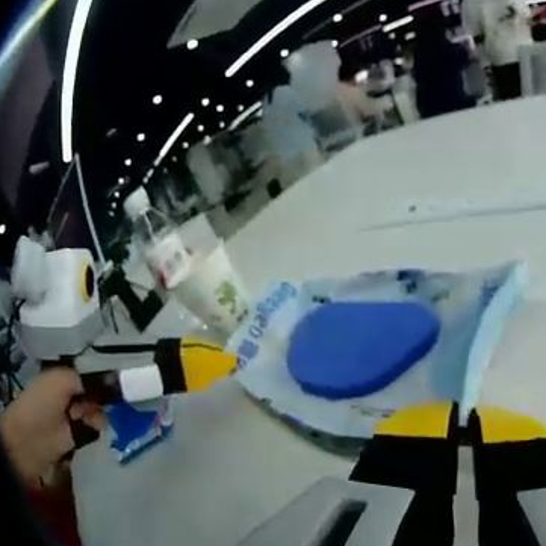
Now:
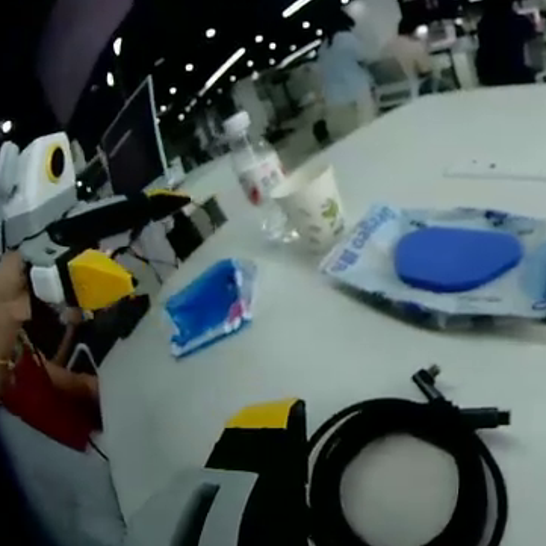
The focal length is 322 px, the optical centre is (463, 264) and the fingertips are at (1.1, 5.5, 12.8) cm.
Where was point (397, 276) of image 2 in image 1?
[290, 376]
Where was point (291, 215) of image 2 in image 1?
[189, 304]
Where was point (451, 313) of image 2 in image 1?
[337, 435]
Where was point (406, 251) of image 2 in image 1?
[299, 343]
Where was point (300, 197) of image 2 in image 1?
[193, 283]
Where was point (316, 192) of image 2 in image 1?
[209, 276]
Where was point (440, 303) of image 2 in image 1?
[328, 418]
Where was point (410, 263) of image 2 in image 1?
[302, 361]
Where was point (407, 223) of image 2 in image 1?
[309, 300]
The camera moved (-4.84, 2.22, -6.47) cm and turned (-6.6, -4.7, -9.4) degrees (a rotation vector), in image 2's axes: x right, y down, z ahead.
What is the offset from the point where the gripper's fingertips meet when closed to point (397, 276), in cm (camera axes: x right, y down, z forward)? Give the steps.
In image 1: (290, 376)
Lens distortion: too large to triangulate
Depth by eye ≈ 25.1 cm
Right of the camera = (x − centre x) × depth / focal length = (397 − 463) × 25.1 / 322 = -5.1 cm
Down from the camera = (y − centre y) × depth / focal length = (276 − 264) × 25.1 / 322 = 0.9 cm
From the fingertips = (right, down, depth) − fingertips = (-5.1, 0.9, 25.1) − (1.1, 5.5, 12.8) = (-6.2, -4.6, 12.3) cm
Between the fingers? no
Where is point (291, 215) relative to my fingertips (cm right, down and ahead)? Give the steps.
In image 1: (189, 304)
Lens distortion: too large to triangulate
Depth by eye ≈ 28.7 cm
Right of the camera ≈ -17.2 cm
Down from the camera ≈ -4.9 cm
From the fingertips = (right, down, depth) − fingertips = (-17.2, -4.9, 28.7) − (1.1, 5.5, 12.8) = (-18.3, -10.4, 15.9) cm
Between the fingers? no
